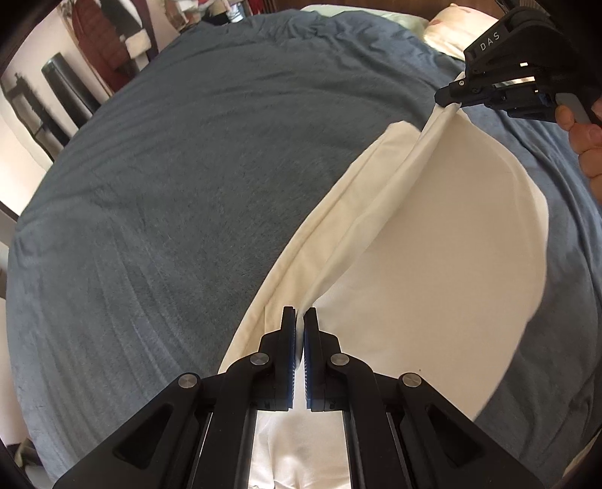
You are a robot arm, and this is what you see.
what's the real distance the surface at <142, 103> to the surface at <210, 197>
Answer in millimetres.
520 millimetres
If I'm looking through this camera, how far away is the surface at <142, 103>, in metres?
0.446 metres
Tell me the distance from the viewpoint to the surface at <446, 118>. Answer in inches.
6.8 inches
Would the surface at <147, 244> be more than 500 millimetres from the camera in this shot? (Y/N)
N
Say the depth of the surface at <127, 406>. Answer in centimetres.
15.3 centimetres
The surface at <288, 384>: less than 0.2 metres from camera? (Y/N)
Y
